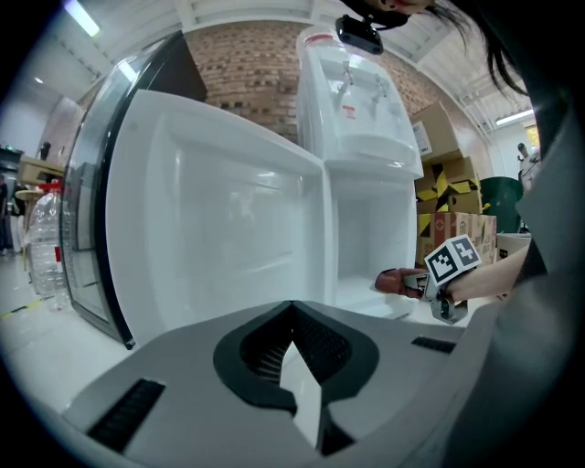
[INFO] the point at (292, 138) camera distance: 632 mm
[INFO] depth order the point at (356, 343) vs the point at (270, 111) - farther: the point at (270, 111)
[INFO] can see the open door: yes
